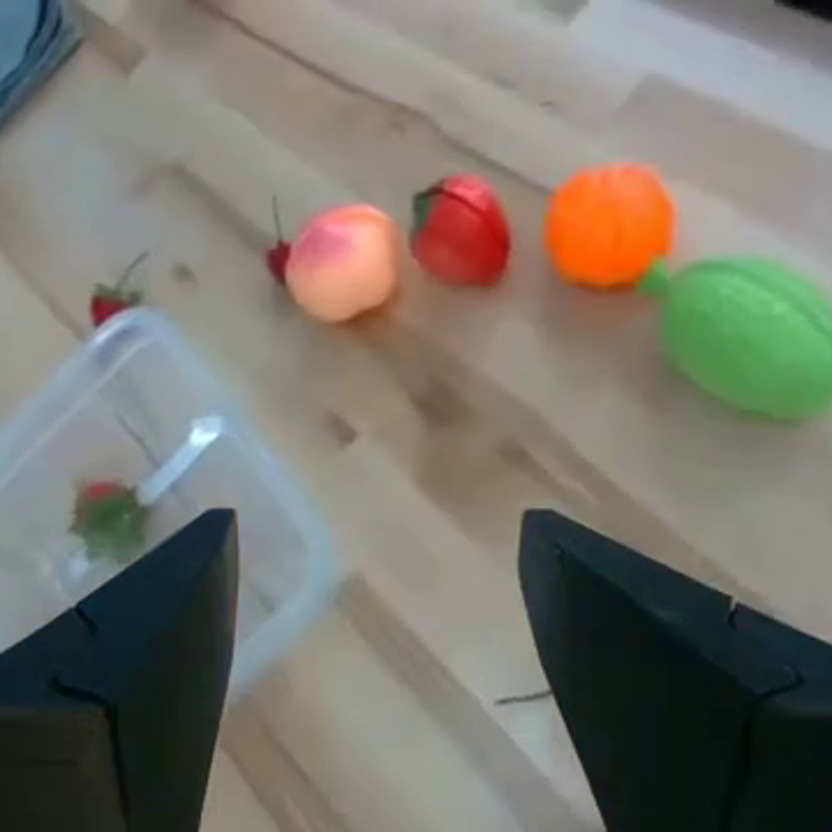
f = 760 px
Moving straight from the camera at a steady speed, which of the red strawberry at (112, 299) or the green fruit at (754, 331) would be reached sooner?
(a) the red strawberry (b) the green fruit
b
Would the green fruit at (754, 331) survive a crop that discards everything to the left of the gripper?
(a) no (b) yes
b
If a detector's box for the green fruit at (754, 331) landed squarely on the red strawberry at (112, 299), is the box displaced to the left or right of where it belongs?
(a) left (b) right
a
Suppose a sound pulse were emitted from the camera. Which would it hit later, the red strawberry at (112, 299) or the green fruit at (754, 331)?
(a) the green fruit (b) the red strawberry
b
